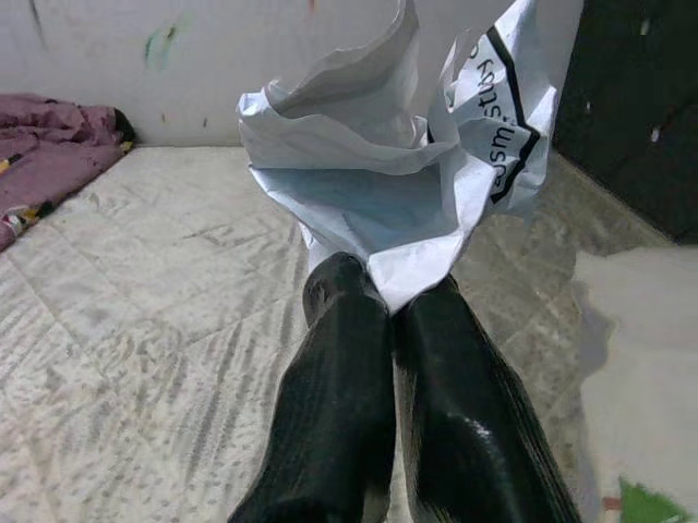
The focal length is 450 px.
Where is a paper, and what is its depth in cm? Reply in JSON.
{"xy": [350, 147], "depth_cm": 10.2}
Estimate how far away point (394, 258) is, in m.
0.09
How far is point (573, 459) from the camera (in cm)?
47.5
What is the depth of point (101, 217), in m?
0.93
